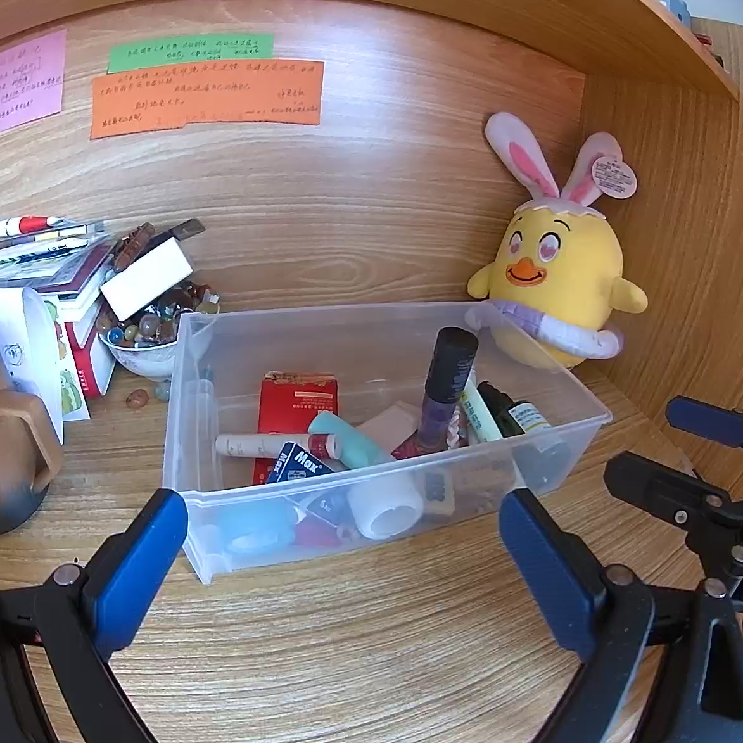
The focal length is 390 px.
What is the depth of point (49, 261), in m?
0.200
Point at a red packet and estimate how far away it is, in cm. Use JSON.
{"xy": [289, 398], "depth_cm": 27.0}
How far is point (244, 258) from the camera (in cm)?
35.8
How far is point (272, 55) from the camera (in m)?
0.246
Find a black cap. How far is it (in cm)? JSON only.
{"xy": [455, 353], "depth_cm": 22.6}
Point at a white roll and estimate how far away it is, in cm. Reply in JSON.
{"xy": [387, 504], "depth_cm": 18.3}
